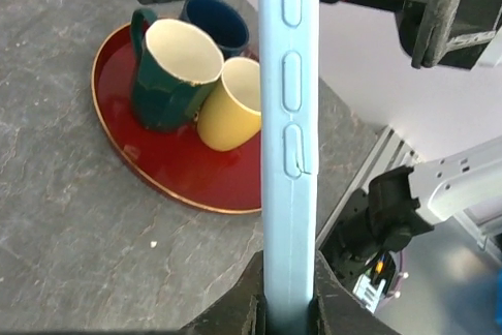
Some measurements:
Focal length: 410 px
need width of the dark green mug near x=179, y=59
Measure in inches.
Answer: Maybe 3.5 inches.
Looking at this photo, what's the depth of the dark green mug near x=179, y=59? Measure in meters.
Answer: Maybe 0.408 meters.
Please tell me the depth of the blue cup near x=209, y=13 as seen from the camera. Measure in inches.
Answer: The depth is 20.8 inches.
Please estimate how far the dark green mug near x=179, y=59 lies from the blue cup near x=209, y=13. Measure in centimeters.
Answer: That's roughly 15.8 centimeters.
